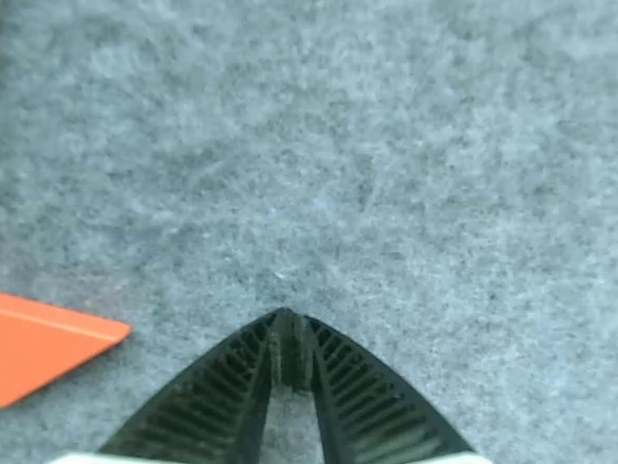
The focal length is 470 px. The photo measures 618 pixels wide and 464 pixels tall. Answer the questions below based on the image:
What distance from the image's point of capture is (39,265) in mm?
117

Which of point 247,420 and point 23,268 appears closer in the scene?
point 247,420

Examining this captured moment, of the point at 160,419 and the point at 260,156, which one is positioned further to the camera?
the point at 260,156

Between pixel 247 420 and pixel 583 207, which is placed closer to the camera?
pixel 247 420

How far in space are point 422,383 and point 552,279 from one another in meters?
0.041

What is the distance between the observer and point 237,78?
0.350 feet

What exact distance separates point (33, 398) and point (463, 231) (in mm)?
116

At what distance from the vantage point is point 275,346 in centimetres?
10.8

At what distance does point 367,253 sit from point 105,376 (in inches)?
2.87

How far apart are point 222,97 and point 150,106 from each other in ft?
0.054

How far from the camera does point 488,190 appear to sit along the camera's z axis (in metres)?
0.109

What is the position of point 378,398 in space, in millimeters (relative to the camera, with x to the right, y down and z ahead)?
(13, 32, 90)

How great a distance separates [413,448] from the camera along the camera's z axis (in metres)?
0.078

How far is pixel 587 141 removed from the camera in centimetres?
10.6

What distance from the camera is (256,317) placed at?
0.117 meters

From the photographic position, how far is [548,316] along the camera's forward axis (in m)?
0.114

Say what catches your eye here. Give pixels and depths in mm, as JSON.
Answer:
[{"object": "carpet", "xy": [400, 140], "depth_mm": 108}]

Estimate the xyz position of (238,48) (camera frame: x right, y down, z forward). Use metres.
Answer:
(-0.015, -0.040, 0.106)
